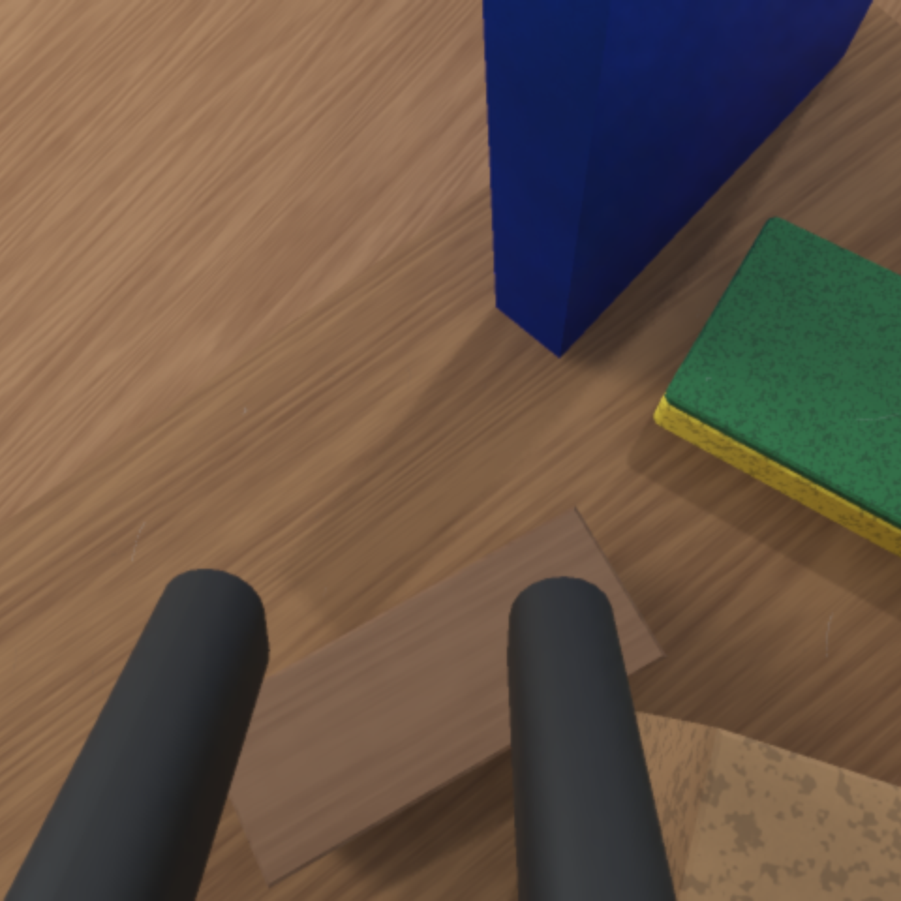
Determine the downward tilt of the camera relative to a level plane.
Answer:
74°
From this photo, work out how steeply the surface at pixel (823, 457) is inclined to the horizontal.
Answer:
0°
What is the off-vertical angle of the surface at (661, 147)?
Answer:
0°
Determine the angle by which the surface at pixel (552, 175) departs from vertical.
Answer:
0°
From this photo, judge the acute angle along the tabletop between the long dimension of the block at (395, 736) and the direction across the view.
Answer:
29°
